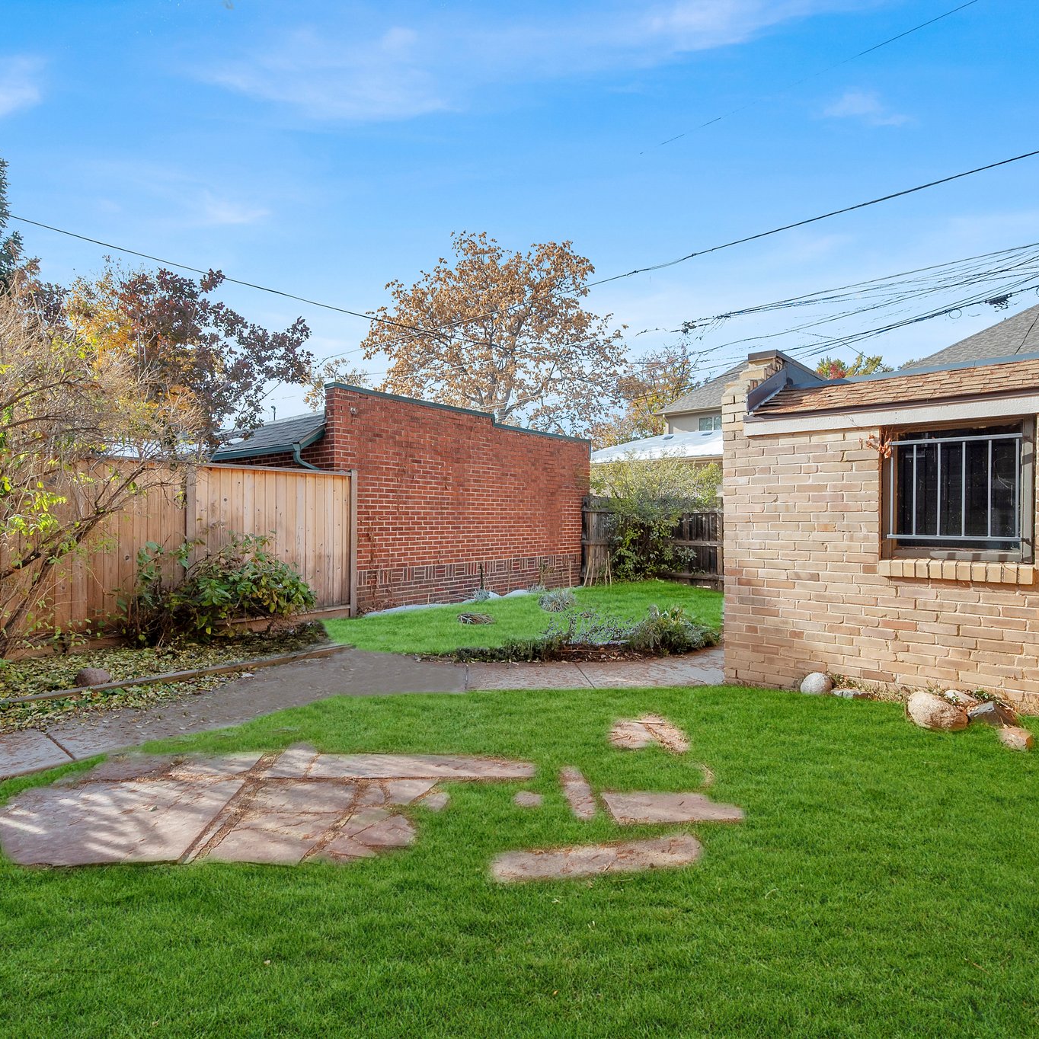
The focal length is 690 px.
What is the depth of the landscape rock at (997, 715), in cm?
444.1
